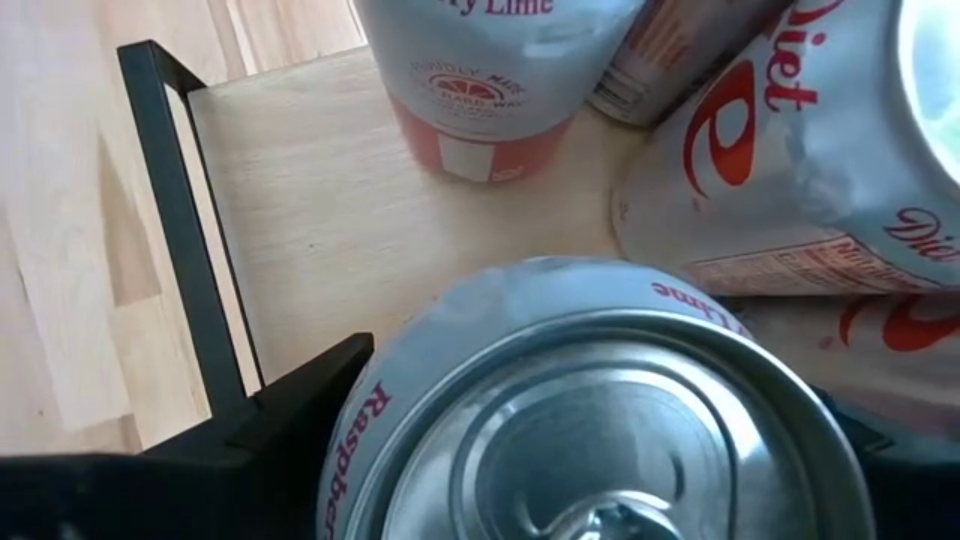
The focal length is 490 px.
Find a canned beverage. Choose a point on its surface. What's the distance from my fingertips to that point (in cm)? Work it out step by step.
Where the fingertips would meet: at (536, 352), depth ≈ 10.9 cm
Canned beverage: at (572, 411), depth ≈ 6.1 cm
Ahead = object depth − fingertip depth = 6.1 − 10.9 = -4.8 cm
Right of the fingertips ≈ 0.0 cm
Down from the fingertips ≈ -0.1 cm
Straight-line distance = √(ahead² + right² + down²) = √((-4.8)² + 0.0² + (-0.1)²) = 4.8 cm
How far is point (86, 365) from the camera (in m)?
0.31
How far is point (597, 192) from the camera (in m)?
0.19
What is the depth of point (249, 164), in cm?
18.3
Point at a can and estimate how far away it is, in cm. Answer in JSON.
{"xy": [687, 36], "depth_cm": 12.6}
